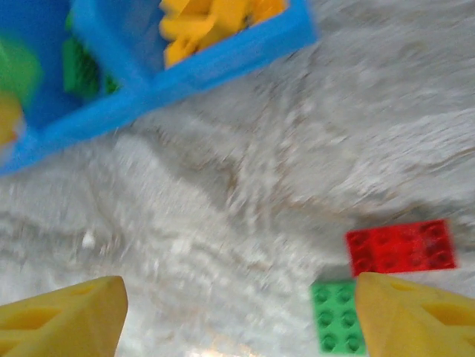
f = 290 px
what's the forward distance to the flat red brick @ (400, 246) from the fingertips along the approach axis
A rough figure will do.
0.09 m.
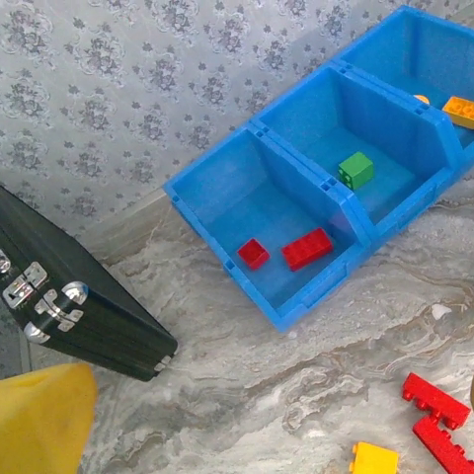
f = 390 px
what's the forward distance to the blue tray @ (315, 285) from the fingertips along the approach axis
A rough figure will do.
0.32 m.
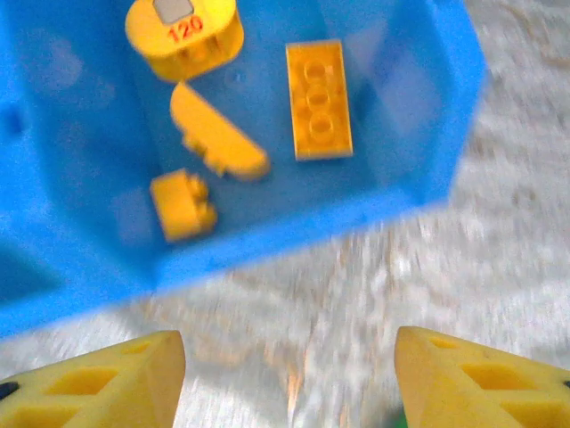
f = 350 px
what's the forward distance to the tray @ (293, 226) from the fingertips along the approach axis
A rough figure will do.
0.07 m.
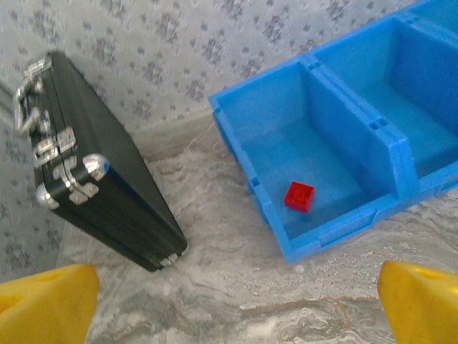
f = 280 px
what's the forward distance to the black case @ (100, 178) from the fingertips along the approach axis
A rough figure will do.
0.14 m.
